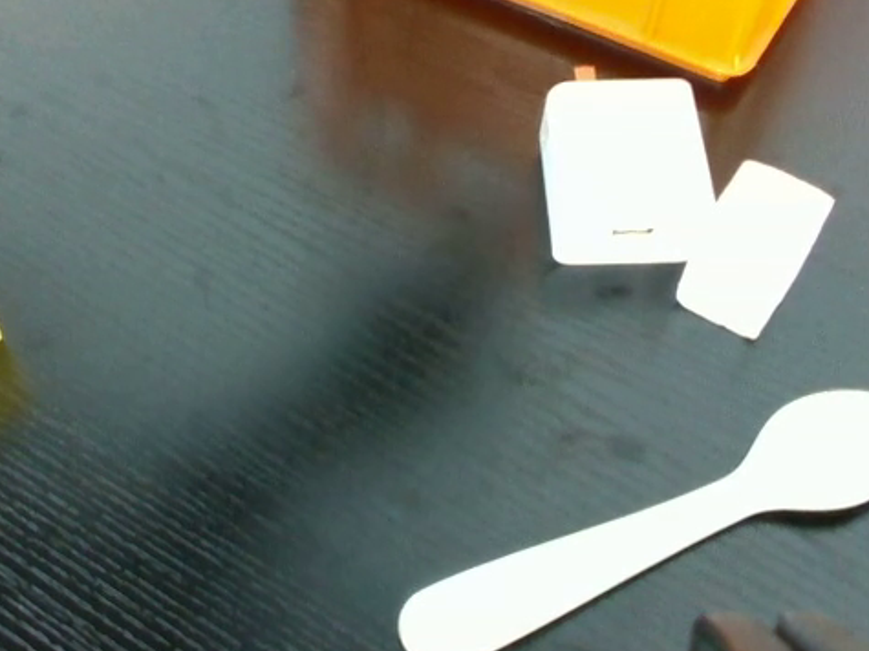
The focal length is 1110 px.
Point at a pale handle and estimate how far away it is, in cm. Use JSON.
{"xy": [465, 617], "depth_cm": 29.6}
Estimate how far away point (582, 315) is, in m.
0.35
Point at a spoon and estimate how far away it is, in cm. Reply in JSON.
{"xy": [835, 448], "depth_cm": 31.8}
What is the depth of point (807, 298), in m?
0.35
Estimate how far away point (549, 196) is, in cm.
36.8
